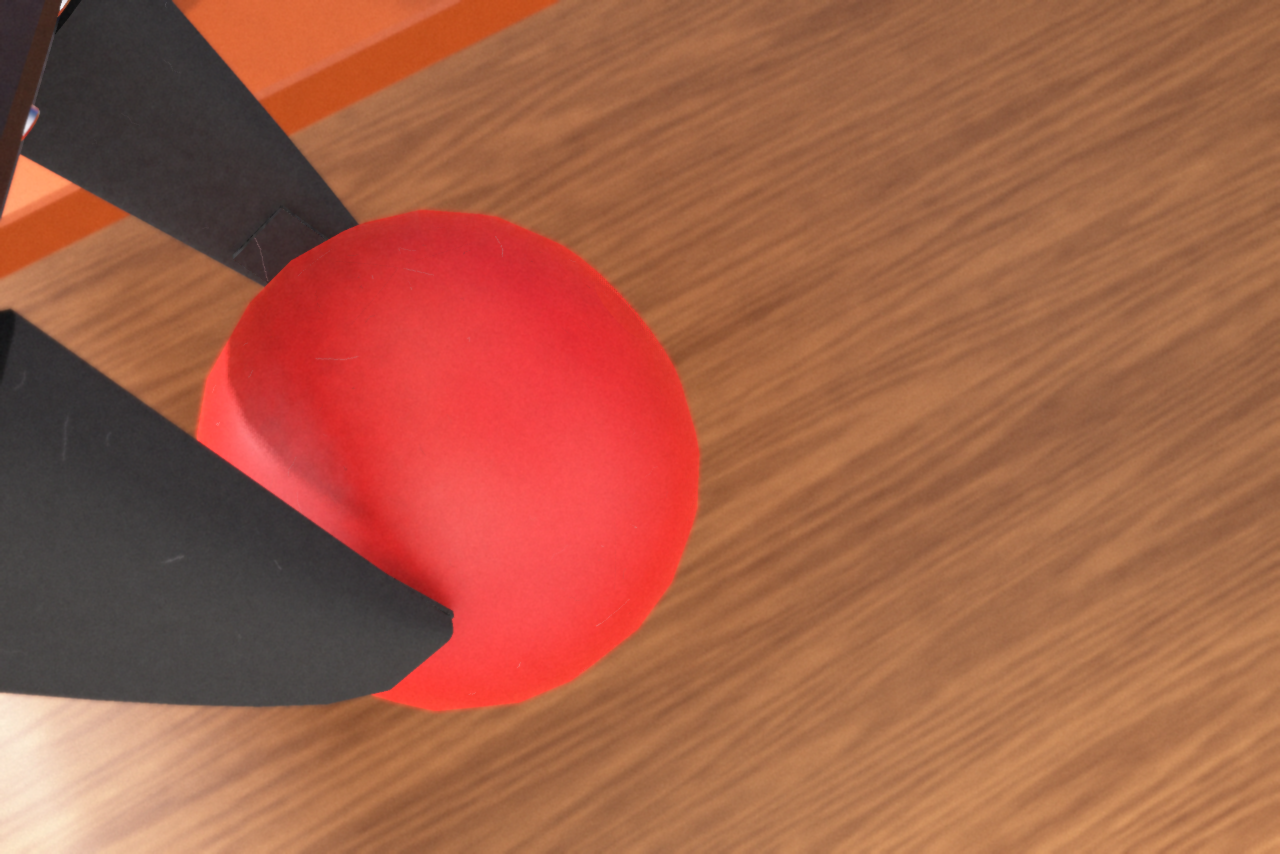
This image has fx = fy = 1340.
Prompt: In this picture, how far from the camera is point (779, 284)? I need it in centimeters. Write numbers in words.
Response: One hundred fourteen centimetres.

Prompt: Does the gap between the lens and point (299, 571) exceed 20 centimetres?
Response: No.

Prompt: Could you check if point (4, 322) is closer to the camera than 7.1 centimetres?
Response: No.

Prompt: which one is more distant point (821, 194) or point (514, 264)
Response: Point (821, 194).

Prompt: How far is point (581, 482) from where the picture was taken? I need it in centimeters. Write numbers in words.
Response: Seventeen centimetres.

